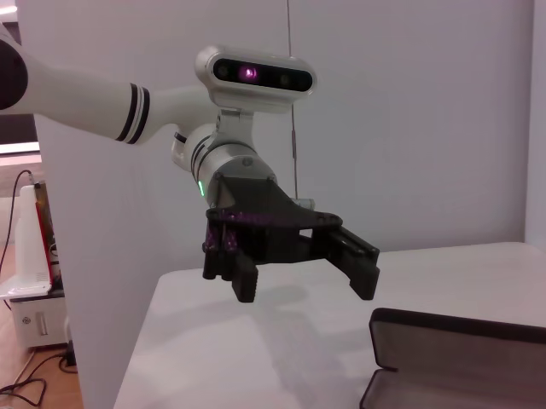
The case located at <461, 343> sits 424 millimetres from the camera.
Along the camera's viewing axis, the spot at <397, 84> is 788 millimetres out.
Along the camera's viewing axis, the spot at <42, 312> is 2111 millimetres out.
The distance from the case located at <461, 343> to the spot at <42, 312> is 2042 millimetres.
